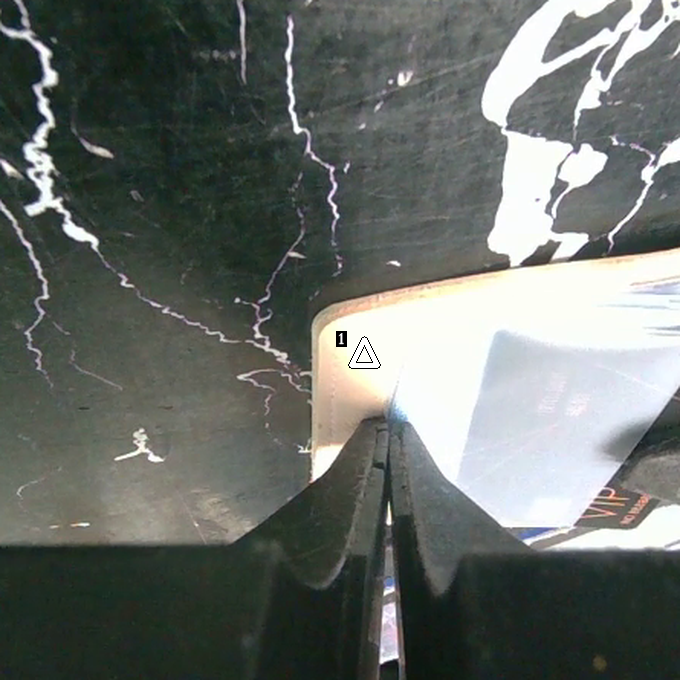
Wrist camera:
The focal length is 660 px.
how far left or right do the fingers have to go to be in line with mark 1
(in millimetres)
left: 3 mm
